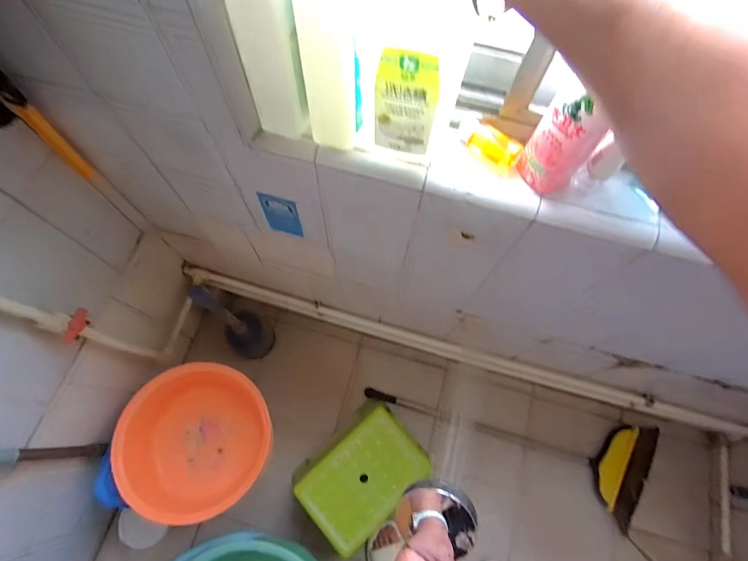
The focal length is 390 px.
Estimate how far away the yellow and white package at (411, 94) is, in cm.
43.0
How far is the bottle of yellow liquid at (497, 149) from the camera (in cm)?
53.6
